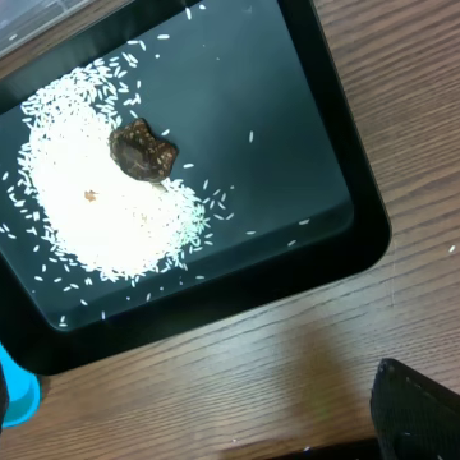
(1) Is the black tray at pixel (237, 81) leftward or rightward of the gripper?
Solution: right
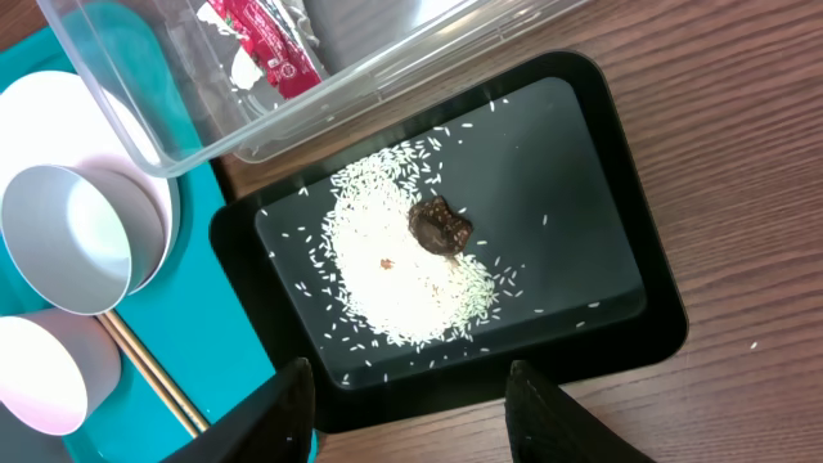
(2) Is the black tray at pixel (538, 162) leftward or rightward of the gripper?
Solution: right
